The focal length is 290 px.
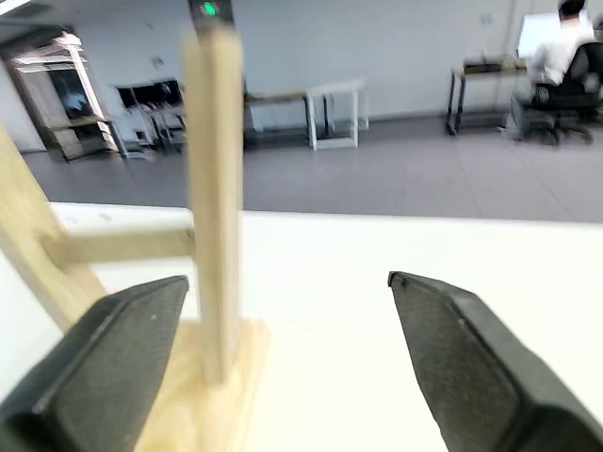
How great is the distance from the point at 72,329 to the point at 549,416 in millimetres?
93

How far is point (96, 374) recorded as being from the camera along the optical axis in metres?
0.057

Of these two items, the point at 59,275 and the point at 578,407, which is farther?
the point at 59,275

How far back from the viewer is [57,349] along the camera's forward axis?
57mm

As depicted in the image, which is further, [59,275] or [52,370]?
[59,275]

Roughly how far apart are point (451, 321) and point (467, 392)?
0.015 meters

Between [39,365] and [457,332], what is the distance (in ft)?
0.278

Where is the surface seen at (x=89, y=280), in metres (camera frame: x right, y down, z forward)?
(-0.153, 0.024, 0.211)

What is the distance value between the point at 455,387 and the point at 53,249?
0.762 ft

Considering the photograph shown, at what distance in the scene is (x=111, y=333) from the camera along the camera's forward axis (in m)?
0.062

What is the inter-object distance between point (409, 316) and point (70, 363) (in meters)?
0.085

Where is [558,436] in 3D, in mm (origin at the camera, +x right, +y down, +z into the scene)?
(43, 32, 46)

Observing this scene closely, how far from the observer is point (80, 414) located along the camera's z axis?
0.053 meters

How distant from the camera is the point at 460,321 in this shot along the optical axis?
0.207 feet

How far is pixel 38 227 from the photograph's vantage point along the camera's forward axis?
0.181 metres

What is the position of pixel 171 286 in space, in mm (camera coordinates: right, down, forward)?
(-40, 12, 89)

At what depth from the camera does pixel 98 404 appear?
0.058 metres

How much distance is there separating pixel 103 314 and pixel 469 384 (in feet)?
0.267

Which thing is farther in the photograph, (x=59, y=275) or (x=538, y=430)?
(x=59, y=275)

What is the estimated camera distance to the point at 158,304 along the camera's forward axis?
0.081 metres

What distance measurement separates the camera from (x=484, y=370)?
0.056 m
